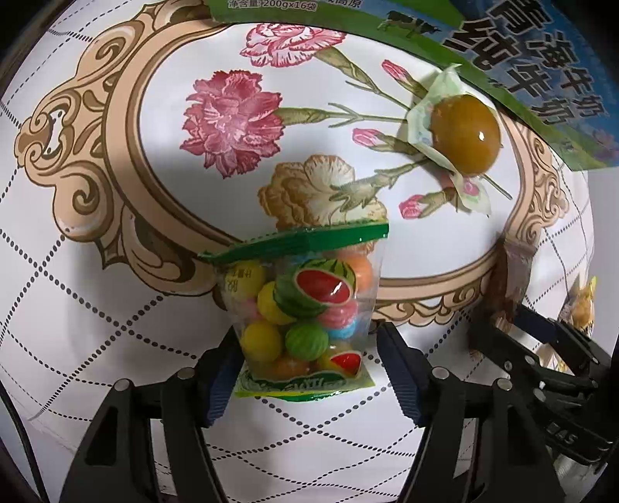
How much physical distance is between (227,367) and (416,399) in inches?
2.80

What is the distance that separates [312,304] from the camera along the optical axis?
80mm

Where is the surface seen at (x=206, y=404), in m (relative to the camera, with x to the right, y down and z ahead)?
(-0.033, 0.047, 0.062)

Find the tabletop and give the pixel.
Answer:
(96,317)

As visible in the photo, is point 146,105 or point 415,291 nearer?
point 146,105

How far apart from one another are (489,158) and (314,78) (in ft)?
0.308

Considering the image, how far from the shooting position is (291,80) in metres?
0.083

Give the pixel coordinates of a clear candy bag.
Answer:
[302,309]

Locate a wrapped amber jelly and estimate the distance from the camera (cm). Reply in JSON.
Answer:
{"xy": [464, 133], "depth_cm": 8.2}

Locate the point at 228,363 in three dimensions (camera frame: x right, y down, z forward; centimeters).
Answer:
(-3.2, 4.1, 8.3)

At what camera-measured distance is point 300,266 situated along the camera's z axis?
0.080 meters

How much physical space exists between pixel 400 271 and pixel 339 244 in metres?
0.052

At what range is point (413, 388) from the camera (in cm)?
7.0

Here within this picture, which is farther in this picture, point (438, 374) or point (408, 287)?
point (408, 287)

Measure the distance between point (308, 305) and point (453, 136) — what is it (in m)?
0.100

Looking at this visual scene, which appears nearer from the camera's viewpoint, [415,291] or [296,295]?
[296,295]

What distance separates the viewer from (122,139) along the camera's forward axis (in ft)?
0.241

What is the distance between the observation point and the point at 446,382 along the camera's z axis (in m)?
0.065

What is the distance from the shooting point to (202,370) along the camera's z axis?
0.246 feet
